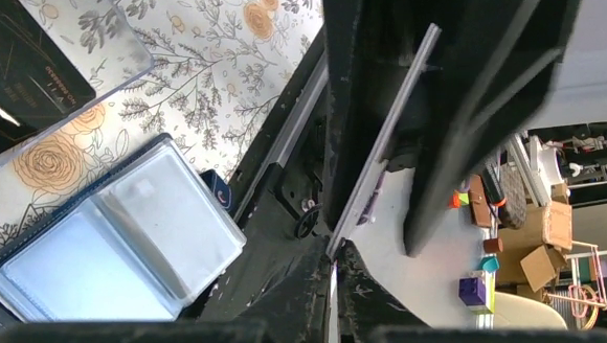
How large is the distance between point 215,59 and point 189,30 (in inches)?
1.20

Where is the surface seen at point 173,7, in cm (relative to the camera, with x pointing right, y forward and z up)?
(-10.5, 38.0, 13.3)

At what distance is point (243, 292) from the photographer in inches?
14.34

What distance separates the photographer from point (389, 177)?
607mm

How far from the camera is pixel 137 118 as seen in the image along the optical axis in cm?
32.9

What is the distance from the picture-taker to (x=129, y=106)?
1.072ft

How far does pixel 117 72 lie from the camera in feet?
1.070

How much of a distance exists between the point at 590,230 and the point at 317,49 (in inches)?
175.36

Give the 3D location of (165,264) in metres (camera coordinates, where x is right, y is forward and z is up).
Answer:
(-0.090, 0.302, -0.061)

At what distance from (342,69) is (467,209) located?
76.6 centimetres

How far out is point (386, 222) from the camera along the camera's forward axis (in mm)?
573

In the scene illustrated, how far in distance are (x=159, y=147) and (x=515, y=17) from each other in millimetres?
253

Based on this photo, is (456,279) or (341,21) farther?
(456,279)

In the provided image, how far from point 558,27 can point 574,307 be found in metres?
4.244

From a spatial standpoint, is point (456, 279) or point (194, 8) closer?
point (194, 8)

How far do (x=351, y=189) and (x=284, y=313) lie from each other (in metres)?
0.061

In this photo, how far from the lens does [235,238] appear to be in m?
0.335

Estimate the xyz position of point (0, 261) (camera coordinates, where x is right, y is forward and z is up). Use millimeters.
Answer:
(-154, 239, -47)

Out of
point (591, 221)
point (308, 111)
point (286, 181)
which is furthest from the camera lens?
point (591, 221)

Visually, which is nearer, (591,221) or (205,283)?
(205,283)

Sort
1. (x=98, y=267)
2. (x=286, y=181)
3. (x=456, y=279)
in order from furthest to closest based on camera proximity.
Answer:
(x=456, y=279), (x=286, y=181), (x=98, y=267)

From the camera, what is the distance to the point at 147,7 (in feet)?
1.182

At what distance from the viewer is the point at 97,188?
0.287 m
